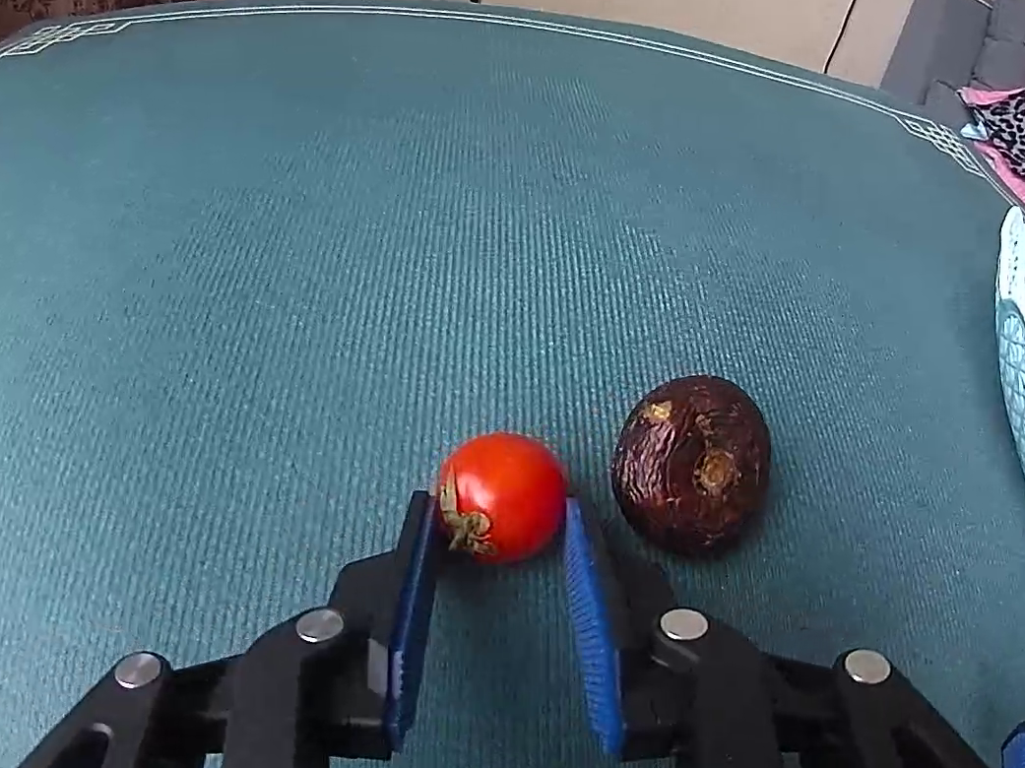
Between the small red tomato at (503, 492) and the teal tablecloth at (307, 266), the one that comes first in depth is the small red tomato.
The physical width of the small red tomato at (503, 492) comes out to 1.1 in.
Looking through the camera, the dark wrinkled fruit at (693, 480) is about 4.8 in away.
